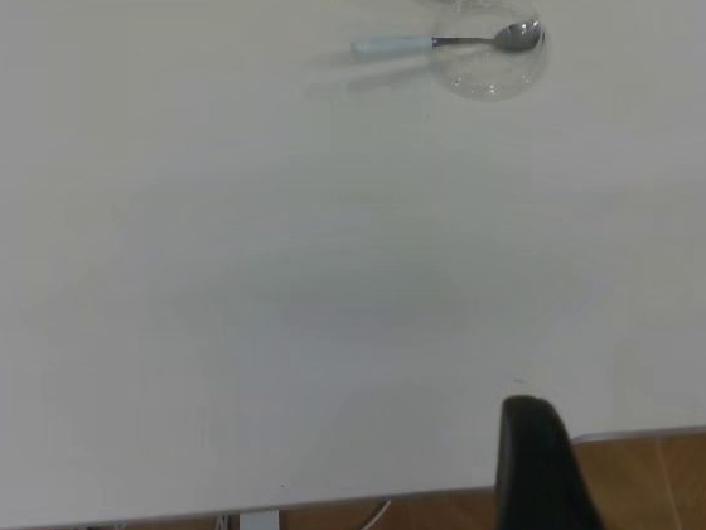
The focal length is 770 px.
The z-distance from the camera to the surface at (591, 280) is 0.49m.
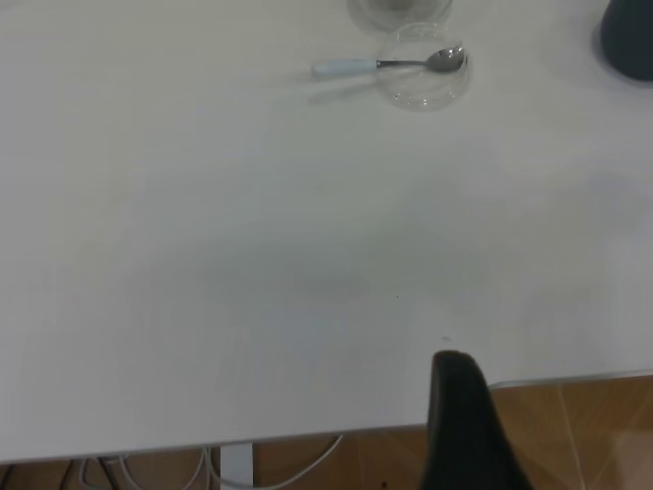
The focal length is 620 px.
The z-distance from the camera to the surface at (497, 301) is 0.48m.
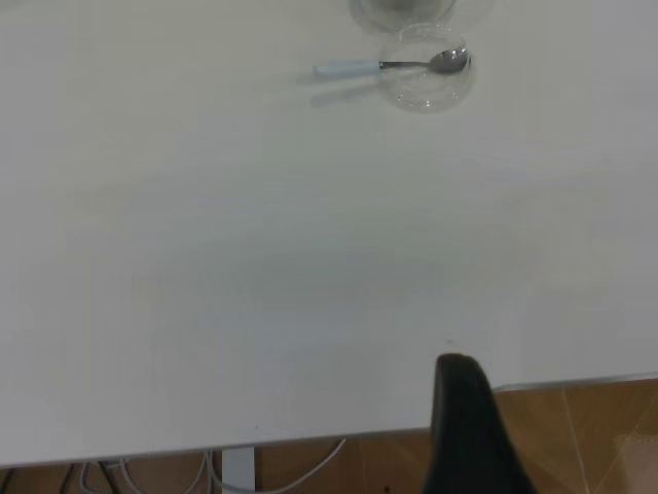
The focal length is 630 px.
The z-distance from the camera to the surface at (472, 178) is 0.53m.
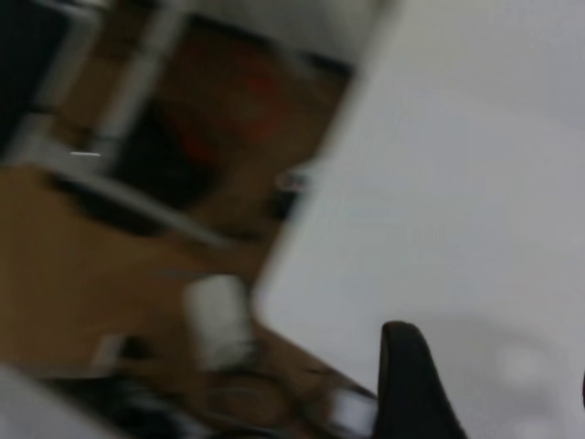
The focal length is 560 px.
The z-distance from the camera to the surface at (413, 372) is 0.10m.
